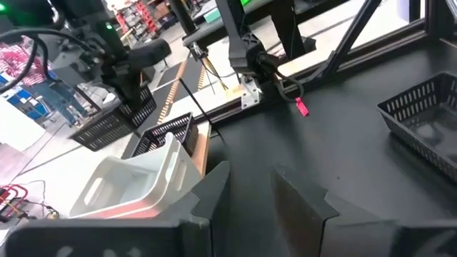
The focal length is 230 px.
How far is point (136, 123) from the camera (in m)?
0.403
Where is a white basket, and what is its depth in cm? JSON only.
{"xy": [136, 185], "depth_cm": 47.9}
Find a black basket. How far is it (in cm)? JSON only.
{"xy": [419, 113], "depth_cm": 36.8}
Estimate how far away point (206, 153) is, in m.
0.512
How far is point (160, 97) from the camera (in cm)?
335.9
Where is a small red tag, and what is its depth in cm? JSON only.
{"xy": [300, 106], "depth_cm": 51.3}
